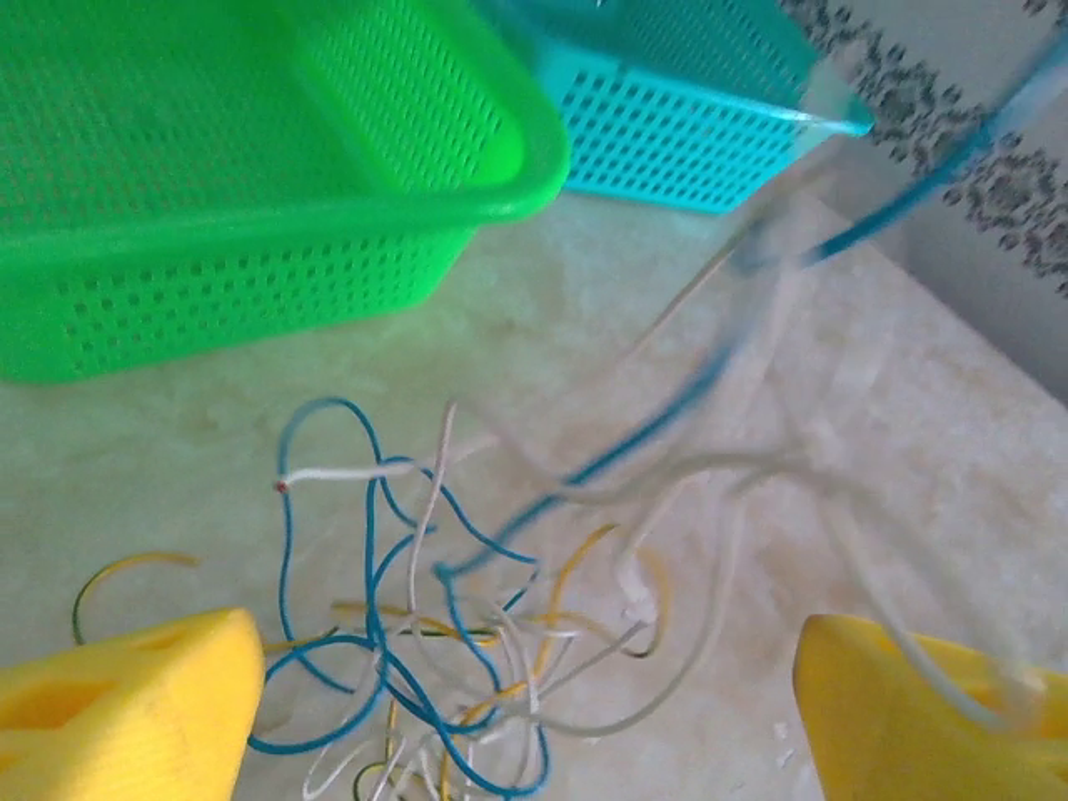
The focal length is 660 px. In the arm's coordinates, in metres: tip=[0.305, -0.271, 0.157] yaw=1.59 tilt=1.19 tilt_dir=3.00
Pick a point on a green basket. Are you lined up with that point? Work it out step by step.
Green basket: pixel (231, 171)
Spot straight below the gripper: below the picture
Gap right in the picture ≈ -0.110 m
Gap up in the picture ≈ 0.265 m
Picture right, in the arm's axes = (cos(yaw), sin(yaw)) = (cos(1.59), sin(1.59)) = (-0.019, 1.000)
Picture up, in the arm's axes = (-sin(yaw), cos(yaw)) = (-1.000, -0.019)
Move = gap right * picture right + gap up * picture up = -0.110 * (-0.019, 1.000) + 0.265 * (-1.000, -0.019) = (-0.263, -0.115) m
Target = tip + move = (0.305, -0.271) + (-0.263, -0.115) = (0.042, -0.386) m
Length of the move = sqrt((-0.263)^2 + (-0.115)^2) = 0.287 m
Lined up (within 0.02 m)? 0.287 >= 0.02, so no
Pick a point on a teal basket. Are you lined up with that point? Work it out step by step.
Teal basket: pixel (676, 95)
Spot straight below the gripper: below the picture
Gap right in the picture ≈ 0.098 m
Gap up in the picture ≈ 0.320 m
Picture right, in the arm's axes = (cos(yaw), sin(yaw)) = (cos(1.59), sin(1.59)) = (-0.019, 1.000)
Picture up, in the arm's axes = (-sin(yaw), cos(yaw)) = (-1.000, -0.019)
Move = gap right * picture right + gap up * picture up = 0.098 * (-0.019, 1.000) + 0.320 * (-1.000, -0.019) = (-0.322, 0.092) m
Target = tip + move = (0.305, -0.271) + (-0.322, 0.092) = (-0.017, -0.179) m
Length of the move = sqrt((-0.322)^2 + 0.092^2) = 0.335 m
Lined up (within 0.02 m)? 0.335 >= 0.02, so no
